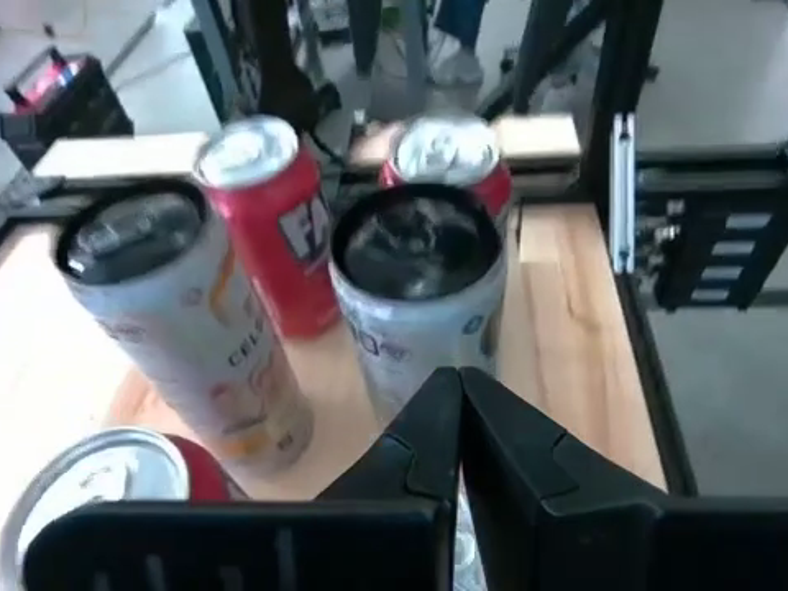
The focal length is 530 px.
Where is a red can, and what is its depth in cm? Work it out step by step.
Pixel: (447, 148)
Endpoints: (398, 139), (511, 184)
Size in the image = sqrt((511 - 398)^2 + (184 - 139)^2) = 122 px
True size ≈ 5.9 cm
Depth = focal length * true size / size in the image = 530 * 5.9 / 122 = 25.6 cm
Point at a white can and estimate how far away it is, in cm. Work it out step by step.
Pixel: (417, 268)
Endpoints: (345, 318), (506, 264)
Size in the image = sqrt((506 - 345)^2 + (318 - 264)^2) = 170 px
True size ≈ 5.2 cm
Depth = focal length * true size / size in the image = 530 * 5.2 / 170 = 16.2 cm
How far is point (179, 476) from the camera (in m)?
0.157
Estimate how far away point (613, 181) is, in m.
0.541
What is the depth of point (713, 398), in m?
1.325
